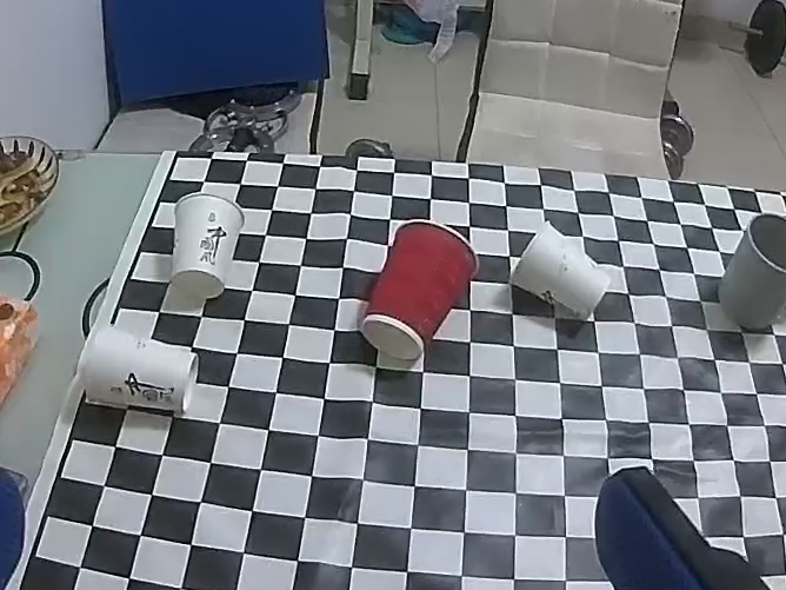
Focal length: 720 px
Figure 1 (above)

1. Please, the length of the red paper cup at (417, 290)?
143 millimeters
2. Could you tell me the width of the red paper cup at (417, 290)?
76 millimeters
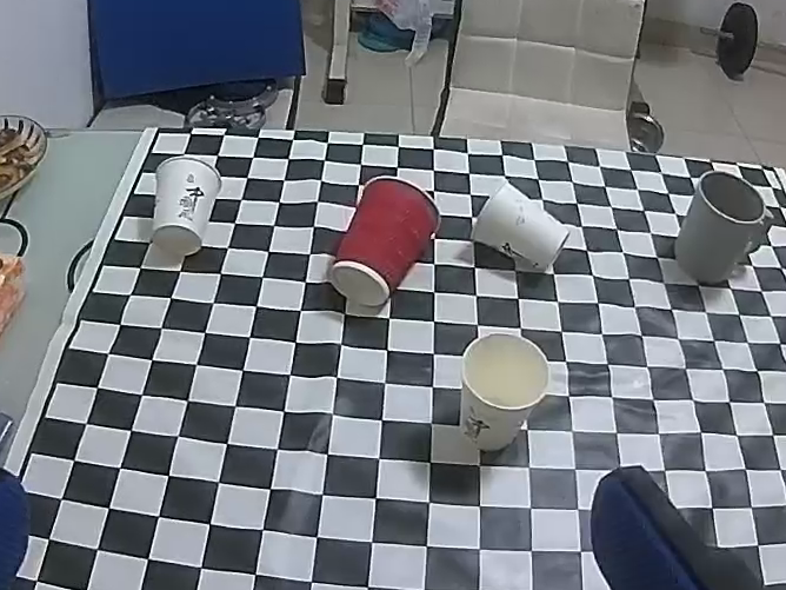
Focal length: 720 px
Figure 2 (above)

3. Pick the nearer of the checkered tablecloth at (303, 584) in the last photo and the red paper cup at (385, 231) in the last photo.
The checkered tablecloth
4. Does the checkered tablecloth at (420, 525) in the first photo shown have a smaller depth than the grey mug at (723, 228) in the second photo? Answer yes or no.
Yes
